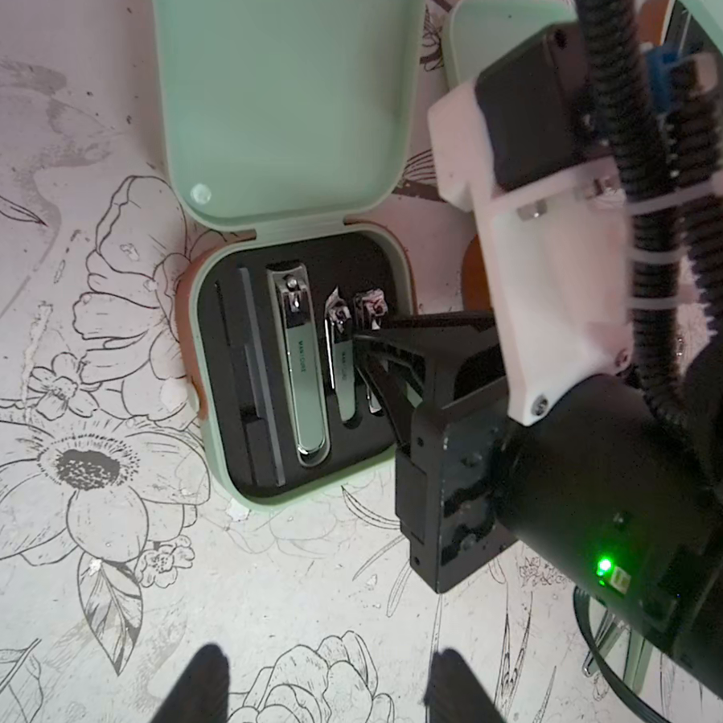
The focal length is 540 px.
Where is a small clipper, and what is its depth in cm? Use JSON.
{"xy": [286, 279], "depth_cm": 23.0}
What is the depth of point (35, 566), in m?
0.21
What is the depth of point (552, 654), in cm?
36.5
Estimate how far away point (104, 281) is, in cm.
21.0
